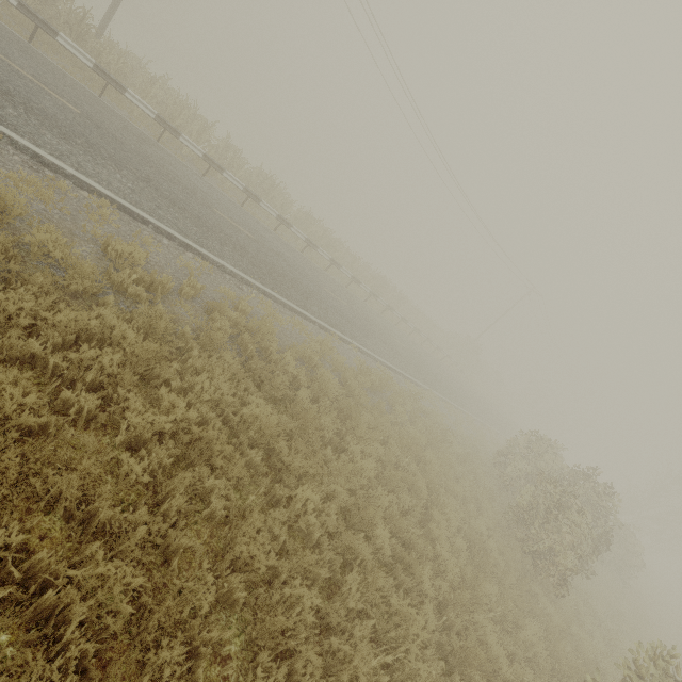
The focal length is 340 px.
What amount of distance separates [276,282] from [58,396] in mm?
8126

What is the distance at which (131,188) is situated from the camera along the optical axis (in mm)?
8477

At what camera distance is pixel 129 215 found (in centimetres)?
780

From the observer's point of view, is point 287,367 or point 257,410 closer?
point 257,410

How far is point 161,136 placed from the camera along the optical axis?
43.9ft

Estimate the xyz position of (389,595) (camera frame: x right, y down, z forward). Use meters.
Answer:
(0.78, 4.10, 5.50)

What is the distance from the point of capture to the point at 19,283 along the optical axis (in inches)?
171

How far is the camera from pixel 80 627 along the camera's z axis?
9.36ft

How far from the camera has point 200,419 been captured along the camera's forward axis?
206 inches

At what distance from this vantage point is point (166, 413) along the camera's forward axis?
448 cm

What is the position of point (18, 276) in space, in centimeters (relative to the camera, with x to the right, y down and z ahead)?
(-442, -88, 468)

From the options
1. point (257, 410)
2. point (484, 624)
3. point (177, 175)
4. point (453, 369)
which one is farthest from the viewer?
point (453, 369)

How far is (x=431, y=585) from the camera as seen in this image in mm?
6391

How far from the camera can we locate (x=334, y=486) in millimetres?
6121

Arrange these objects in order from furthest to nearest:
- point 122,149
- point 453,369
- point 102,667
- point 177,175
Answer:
point 453,369, point 177,175, point 122,149, point 102,667

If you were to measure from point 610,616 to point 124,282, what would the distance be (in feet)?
64.6

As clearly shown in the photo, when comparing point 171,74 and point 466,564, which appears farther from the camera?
point 171,74

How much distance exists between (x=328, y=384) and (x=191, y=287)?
376 centimetres

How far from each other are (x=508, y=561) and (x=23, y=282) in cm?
1209

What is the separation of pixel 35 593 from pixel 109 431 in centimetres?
173

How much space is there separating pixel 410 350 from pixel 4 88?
1952 centimetres
